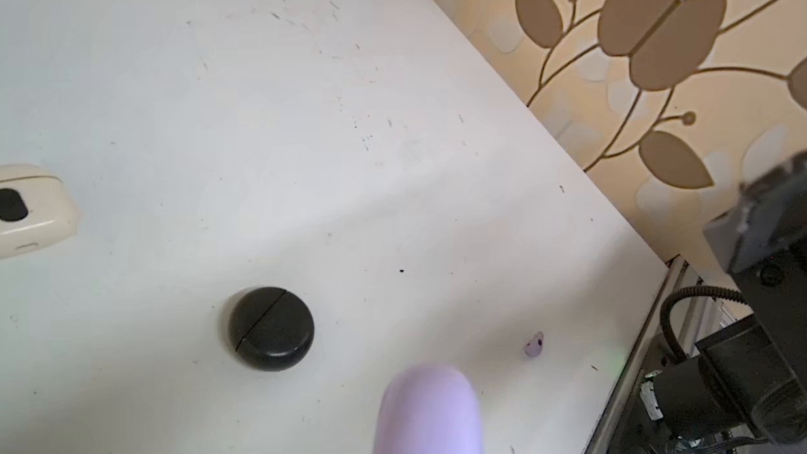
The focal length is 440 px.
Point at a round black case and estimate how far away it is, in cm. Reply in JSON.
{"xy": [271, 328], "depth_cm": 25.6}
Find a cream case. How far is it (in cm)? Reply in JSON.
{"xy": [2, 211], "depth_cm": 21.4}
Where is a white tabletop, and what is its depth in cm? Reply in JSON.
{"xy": [139, 50], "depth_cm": 34.0}
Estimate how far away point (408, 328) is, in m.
0.33
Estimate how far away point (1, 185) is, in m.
0.22
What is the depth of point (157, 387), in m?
0.23
